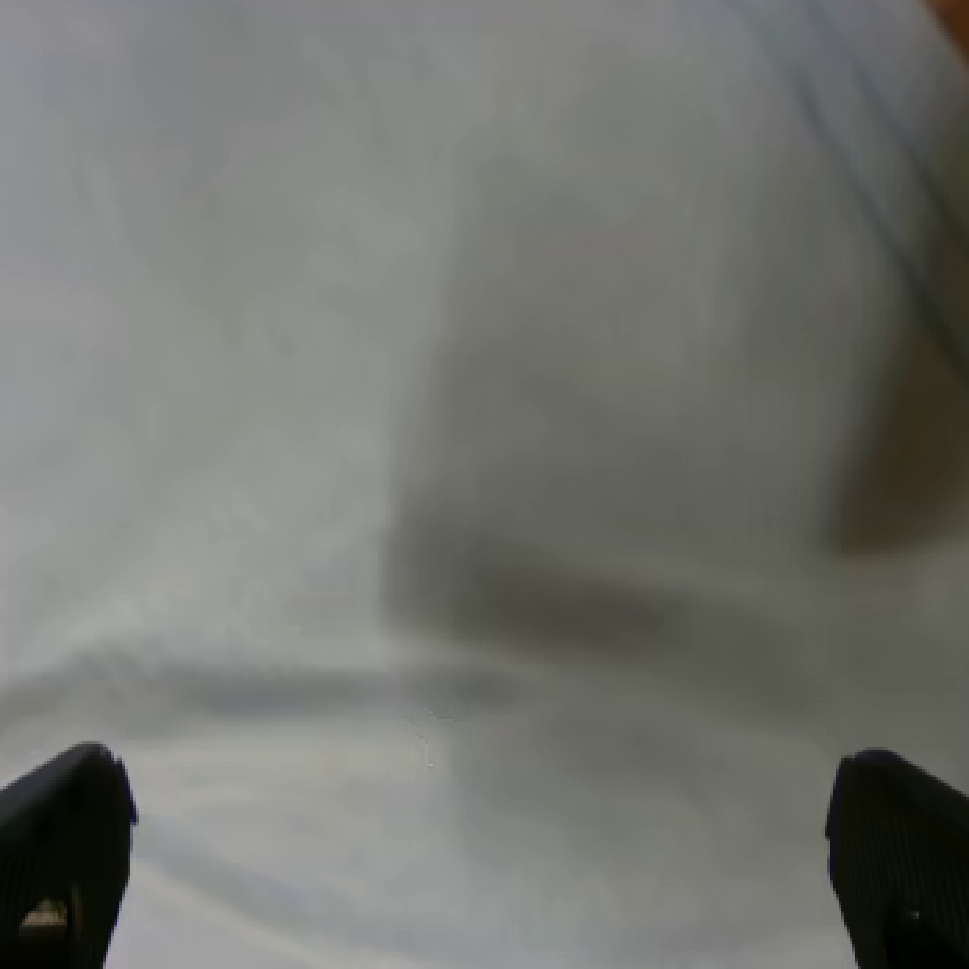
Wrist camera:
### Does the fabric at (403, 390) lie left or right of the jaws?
The fabric at (403, 390)? left.

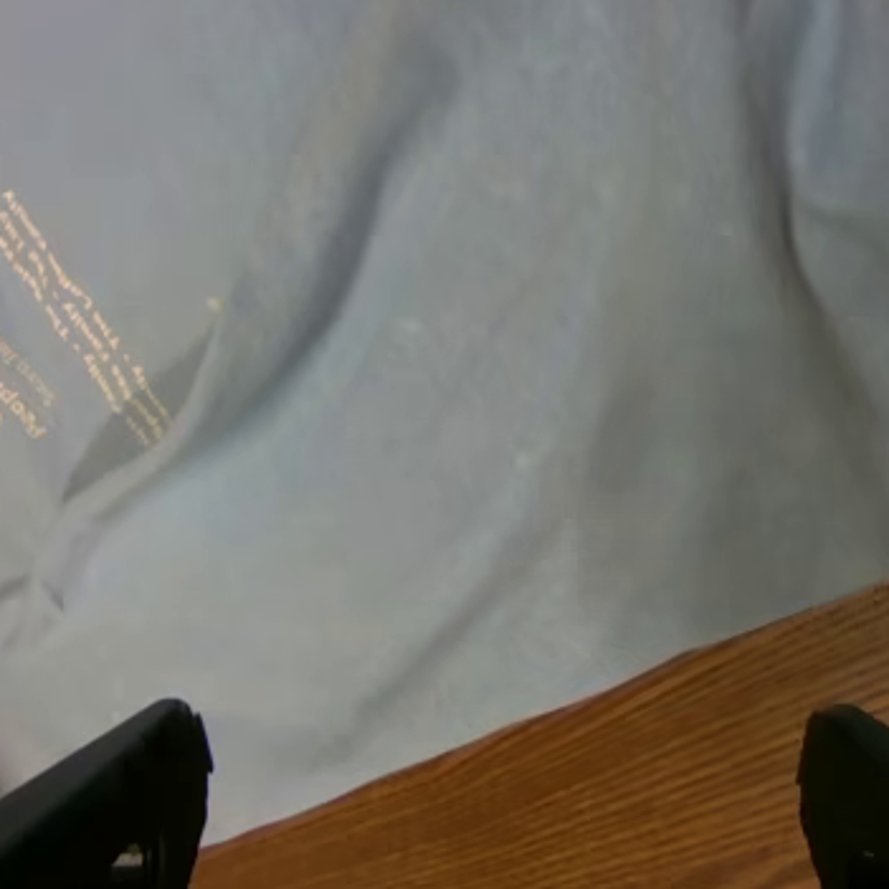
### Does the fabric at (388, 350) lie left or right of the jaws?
The fabric at (388, 350)? left.

